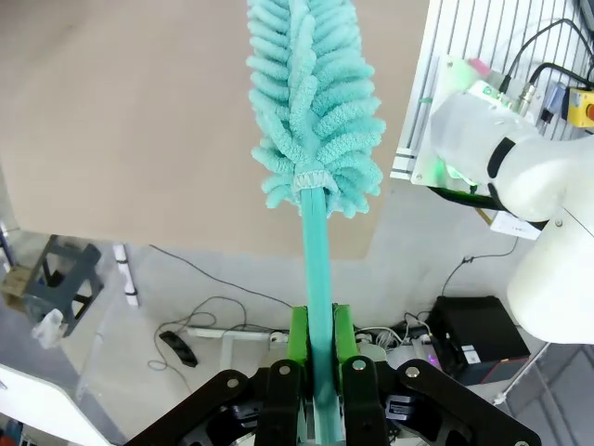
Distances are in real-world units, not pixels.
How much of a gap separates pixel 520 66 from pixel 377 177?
1.829ft

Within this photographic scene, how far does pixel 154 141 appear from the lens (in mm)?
387

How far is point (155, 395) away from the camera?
235.1 cm

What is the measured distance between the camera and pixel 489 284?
179.1 cm

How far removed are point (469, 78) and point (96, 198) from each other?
0.615m

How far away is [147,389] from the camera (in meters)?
2.308

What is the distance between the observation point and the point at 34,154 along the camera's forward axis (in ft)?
1.233

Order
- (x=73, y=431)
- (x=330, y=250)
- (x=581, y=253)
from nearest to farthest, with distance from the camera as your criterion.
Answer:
1. (x=581, y=253)
2. (x=330, y=250)
3. (x=73, y=431)

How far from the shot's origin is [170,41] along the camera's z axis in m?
0.322

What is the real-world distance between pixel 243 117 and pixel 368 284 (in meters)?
1.466

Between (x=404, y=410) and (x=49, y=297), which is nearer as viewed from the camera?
(x=404, y=410)

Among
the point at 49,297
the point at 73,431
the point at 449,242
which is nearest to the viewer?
the point at 73,431

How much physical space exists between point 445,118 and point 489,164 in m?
0.154

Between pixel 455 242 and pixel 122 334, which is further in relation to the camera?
pixel 122 334

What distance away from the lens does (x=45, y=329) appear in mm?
1173

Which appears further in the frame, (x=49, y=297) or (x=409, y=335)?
(x=409, y=335)

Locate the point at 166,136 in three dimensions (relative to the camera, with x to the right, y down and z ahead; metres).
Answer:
(-0.166, -0.114, 0.385)

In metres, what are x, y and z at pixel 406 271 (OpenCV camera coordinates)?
(0.549, 0.225, 1.687)

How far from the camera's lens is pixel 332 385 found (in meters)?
0.118

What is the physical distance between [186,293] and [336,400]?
5.686 feet

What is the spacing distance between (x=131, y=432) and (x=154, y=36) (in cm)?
395.8

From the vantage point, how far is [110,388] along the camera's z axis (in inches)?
91.83

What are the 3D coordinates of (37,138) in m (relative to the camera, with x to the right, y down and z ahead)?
(-0.375, -0.128, 0.364)
